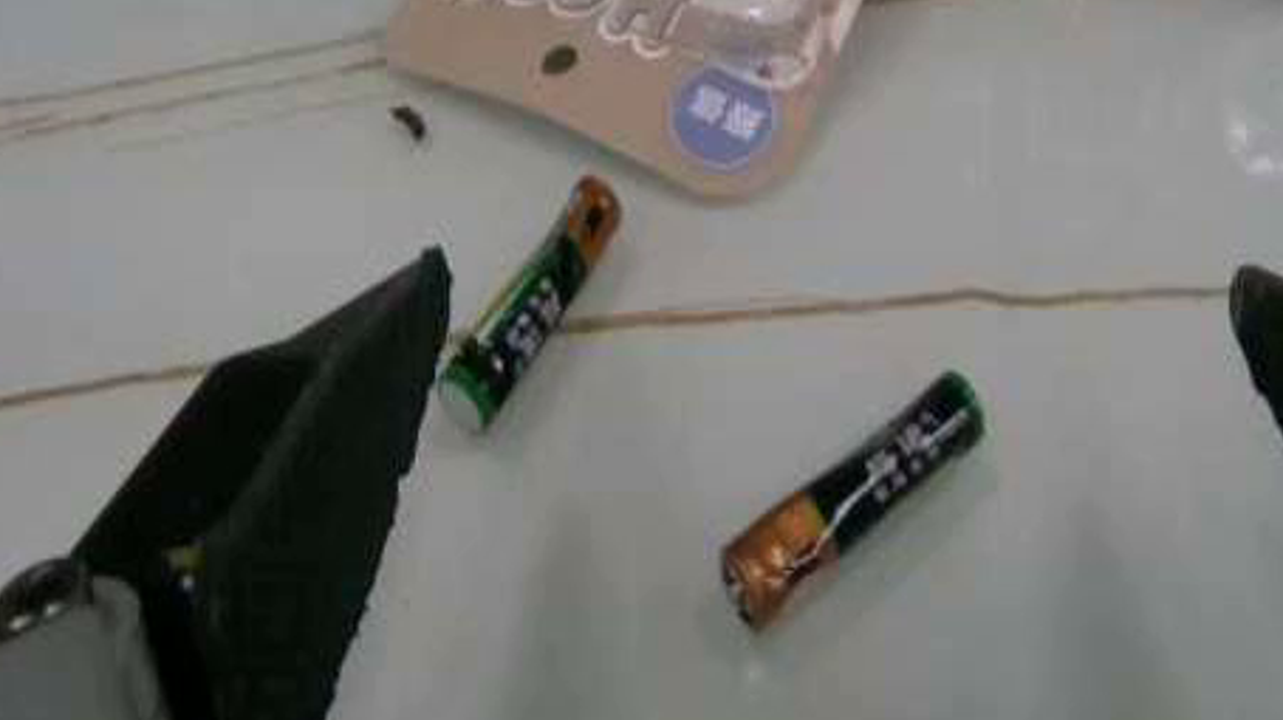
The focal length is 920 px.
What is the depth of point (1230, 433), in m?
0.130
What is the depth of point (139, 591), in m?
0.069
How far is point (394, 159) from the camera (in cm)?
17.9
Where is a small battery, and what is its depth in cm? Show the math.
Pixel: (826, 518)
Edge pixels: (732, 597), (972, 391)
Apparent size = √((972 − 732)² + (597 − 391)²) = 316 px
True size ≈ 4.1 cm
Depth = focal length × true size ÷ apparent size = 920 × 4.1 ÷ 316 = 11.9 cm
